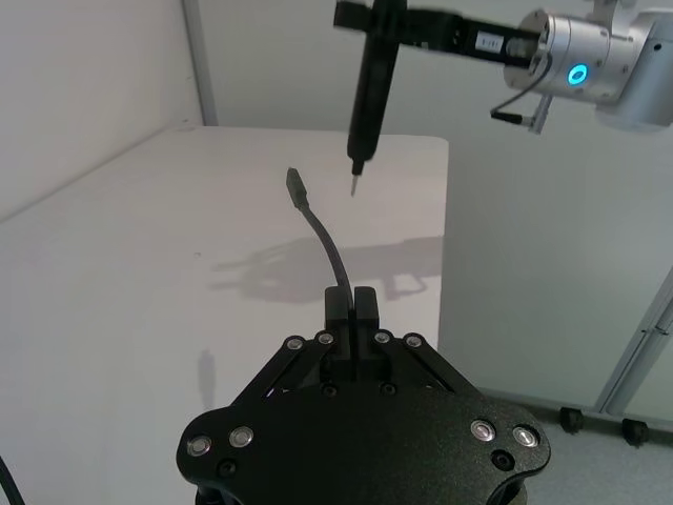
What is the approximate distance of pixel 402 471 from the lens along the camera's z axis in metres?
0.094

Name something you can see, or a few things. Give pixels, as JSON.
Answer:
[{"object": "plug", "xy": [298, 185]}]

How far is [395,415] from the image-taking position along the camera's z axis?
0.356 feet

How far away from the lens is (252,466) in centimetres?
9.6

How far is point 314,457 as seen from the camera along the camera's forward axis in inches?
3.85

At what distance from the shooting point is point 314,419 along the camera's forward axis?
10.8 centimetres

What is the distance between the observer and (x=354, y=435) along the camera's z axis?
10.3 cm

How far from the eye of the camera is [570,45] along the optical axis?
303 millimetres

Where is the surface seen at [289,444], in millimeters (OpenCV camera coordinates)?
(-11, 47, 101)

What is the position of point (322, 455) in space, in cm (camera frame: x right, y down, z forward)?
(-0.3, 4.8, 9.8)

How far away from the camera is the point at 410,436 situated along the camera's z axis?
103 millimetres
